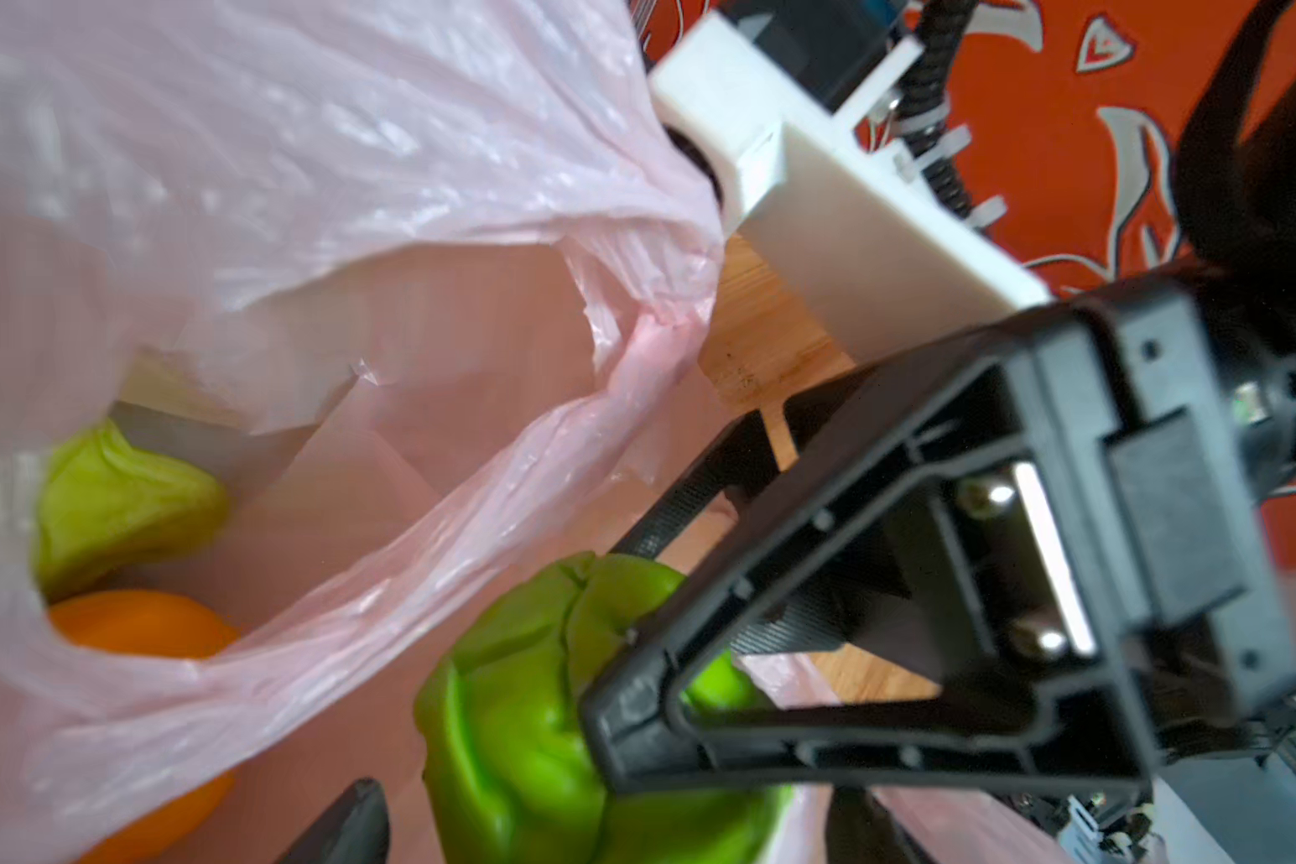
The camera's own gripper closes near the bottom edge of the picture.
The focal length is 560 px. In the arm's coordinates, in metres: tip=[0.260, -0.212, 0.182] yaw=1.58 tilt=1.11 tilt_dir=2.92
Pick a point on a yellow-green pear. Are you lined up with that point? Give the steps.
Yellow-green pear: at (125, 506)
Where the gripper would land, going straight down: (585, 814)
Offset right in the image ≈ -0.120 m
Offset up in the image ≈ 0.090 m
Image right, in the arm's axes = (cos(yaw), sin(yaw)) = (cos(1.58), sin(1.58)) = (-0.009, 1.000)
Image up, in the arm's axes = (-sin(yaw), cos(yaw)) = (-1.000, -0.009)
Move = offset right * image right + offset up * image up = -0.120 * (-0.009, 1.000) + 0.090 * (-1.000, -0.009) = (-0.089, -0.121) m
Goal = tip + move = (0.260, -0.212) + (-0.089, -0.121) = (0.171, -0.333) m
Distance to move = sqrt((-0.089)^2 + (-0.121)^2) = 0.150 m
Lined up (within 0.02 m)? 0.150 >= 0.02, so no
